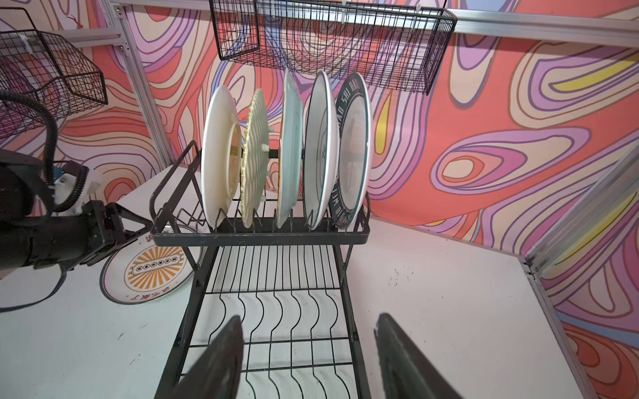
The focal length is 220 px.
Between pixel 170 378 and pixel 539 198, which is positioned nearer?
pixel 170 378

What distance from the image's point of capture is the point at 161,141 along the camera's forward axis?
0.807 meters

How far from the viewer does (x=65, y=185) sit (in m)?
0.305

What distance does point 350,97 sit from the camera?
328 millimetres

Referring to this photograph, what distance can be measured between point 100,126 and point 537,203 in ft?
3.800

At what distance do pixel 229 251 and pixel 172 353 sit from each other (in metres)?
0.216

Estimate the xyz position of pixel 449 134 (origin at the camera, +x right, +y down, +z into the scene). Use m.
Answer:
(0.332, -0.140, 0.516)

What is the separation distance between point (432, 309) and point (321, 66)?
56.3cm

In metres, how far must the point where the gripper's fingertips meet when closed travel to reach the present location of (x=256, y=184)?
0.195

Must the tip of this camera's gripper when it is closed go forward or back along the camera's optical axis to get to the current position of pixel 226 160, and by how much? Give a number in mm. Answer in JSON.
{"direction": "forward", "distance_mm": 174}

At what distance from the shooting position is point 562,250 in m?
0.532

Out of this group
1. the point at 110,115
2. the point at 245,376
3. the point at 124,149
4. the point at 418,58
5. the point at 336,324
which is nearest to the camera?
the point at 245,376

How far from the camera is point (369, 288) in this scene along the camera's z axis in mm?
494

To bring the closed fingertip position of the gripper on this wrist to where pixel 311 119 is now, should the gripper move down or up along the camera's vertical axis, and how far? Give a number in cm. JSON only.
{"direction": "up", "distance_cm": 17.3}

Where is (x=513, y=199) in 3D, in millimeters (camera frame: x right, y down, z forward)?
(502, 0, 540)

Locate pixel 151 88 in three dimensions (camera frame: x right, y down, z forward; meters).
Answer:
(-0.498, -0.335, 0.721)

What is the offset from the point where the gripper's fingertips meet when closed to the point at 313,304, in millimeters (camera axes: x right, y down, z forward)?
(14, 145, 347)

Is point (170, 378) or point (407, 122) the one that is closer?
point (170, 378)

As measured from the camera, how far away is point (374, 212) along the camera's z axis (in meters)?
0.691

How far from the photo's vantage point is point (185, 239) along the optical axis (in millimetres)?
261

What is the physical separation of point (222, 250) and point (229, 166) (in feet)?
0.986

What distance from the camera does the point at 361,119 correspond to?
281 millimetres

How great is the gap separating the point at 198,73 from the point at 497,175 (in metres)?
0.822

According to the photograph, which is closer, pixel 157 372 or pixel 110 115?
pixel 157 372

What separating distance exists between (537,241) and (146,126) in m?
1.200

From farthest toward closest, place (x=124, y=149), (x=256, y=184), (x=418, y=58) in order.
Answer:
(x=124, y=149), (x=418, y=58), (x=256, y=184)

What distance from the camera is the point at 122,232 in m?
0.337
